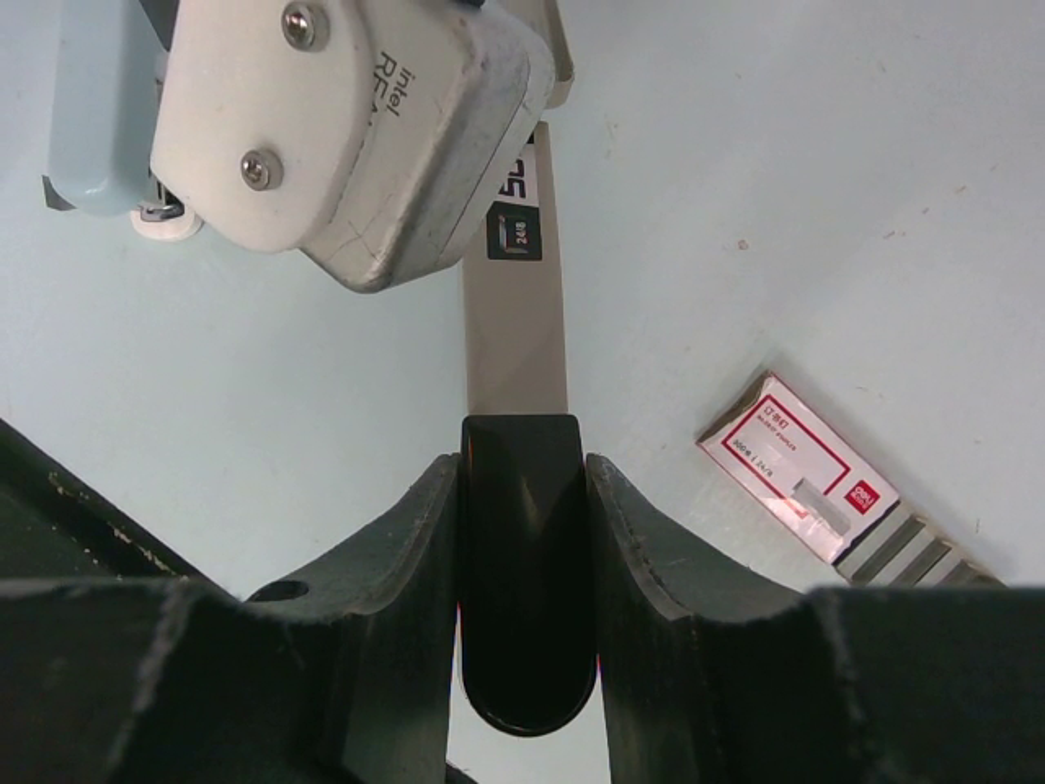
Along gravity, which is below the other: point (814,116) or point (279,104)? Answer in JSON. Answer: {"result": "point (814,116)"}
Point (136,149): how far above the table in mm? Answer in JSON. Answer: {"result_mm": 44}
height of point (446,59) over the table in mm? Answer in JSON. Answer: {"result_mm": 176}
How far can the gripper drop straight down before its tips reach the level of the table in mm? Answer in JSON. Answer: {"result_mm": 118}
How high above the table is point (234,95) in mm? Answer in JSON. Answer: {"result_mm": 176}
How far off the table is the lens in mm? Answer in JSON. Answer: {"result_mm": 266}
